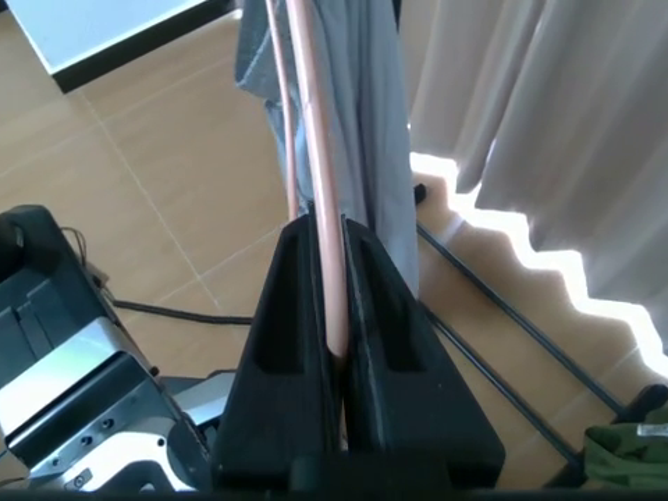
Question: the depth at the surface at <642, 110>, in cm?
Answer: From the lens, the surface at <642, 110> is about 78.6 cm away.

Question: Where along the depth axis is the surface at <63, 80>, counting from the camera, in cm?
Answer: Relative to the camera, the surface at <63, 80> sits at a depth of 160.0 cm.

Question: Does the surface at <592, 269> fall at a range of less than 50 cm from the camera?
Answer: No.

Question: Is the surface at <28, 350> nearer the camera than the surface at <166, 46>, or is it the reverse?
Answer: Of the surface at <28, 350> and the surface at <166, 46>, the lower depth value goes to the surface at <28, 350>.

